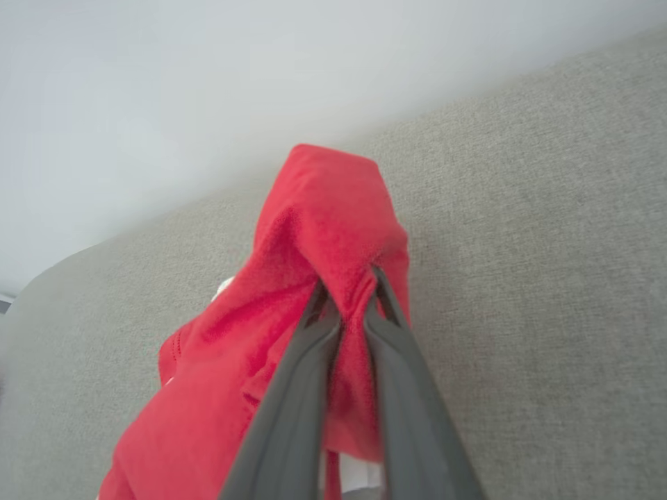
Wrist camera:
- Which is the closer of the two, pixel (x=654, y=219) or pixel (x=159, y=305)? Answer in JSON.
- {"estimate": "pixel (x=654, y=219)"}
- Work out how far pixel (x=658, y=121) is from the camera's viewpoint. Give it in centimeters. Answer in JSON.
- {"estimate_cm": 15.9}
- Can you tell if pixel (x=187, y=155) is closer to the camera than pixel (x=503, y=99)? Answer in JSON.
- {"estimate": false}
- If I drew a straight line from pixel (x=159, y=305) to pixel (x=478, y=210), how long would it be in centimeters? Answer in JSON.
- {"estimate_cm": 25.6}
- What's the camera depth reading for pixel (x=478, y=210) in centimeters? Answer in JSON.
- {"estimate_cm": 18.5}
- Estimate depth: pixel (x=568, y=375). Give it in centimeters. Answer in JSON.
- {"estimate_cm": 13.4}
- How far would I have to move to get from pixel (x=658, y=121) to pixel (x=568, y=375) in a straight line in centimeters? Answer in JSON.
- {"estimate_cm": 13.3}
